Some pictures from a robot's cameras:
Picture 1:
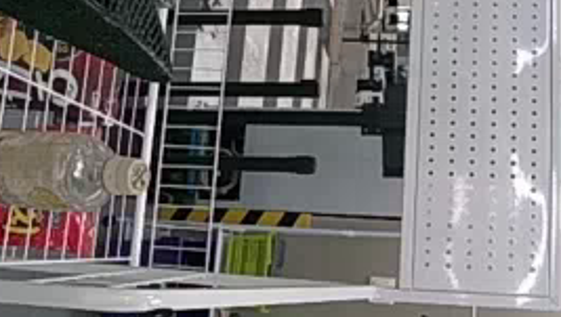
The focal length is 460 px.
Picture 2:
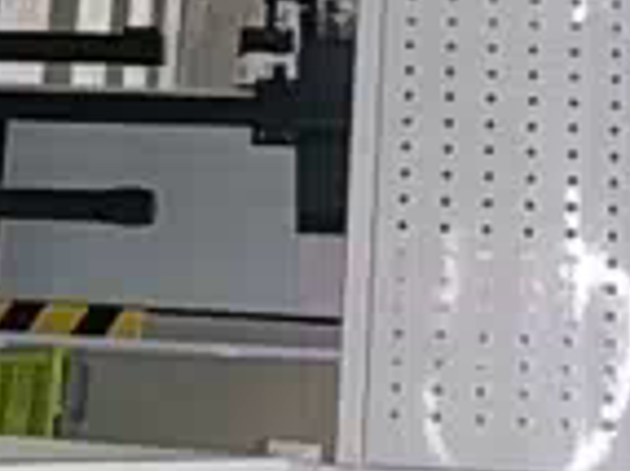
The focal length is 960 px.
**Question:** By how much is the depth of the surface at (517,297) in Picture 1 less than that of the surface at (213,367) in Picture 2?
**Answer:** 1.710 metres

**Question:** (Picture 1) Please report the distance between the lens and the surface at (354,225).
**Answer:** 2.207 metres

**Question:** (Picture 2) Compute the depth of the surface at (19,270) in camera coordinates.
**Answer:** 2.281 metres

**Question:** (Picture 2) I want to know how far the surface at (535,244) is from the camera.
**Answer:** 0.574 metres

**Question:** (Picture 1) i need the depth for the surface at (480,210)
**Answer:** 0.517 metres

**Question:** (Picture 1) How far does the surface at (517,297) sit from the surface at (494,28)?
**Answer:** 0.337 metres

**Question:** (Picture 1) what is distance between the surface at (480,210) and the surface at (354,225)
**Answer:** 1.716 metres

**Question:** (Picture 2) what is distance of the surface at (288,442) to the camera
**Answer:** 2.155 metres

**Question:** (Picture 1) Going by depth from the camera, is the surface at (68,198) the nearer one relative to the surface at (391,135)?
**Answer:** yep

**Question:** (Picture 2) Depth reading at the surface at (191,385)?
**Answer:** 2.192 metres

